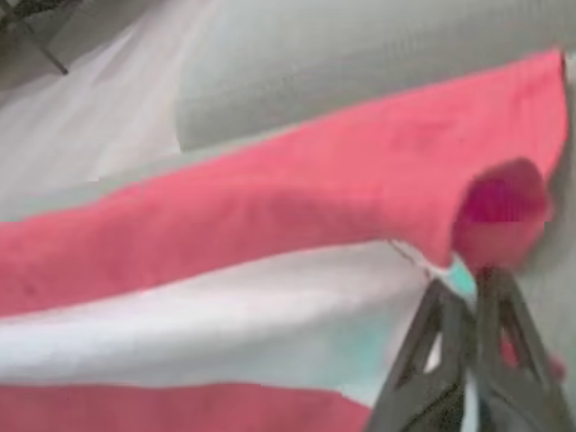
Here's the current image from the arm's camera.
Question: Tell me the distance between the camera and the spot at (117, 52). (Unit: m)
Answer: Approximately 2.019 meters.

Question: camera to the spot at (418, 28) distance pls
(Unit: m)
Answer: Approximately 0.429 meters.

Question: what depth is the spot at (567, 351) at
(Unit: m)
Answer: Approximately 0.146 meters.

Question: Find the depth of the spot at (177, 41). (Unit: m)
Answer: Approximately 1.832 meters.

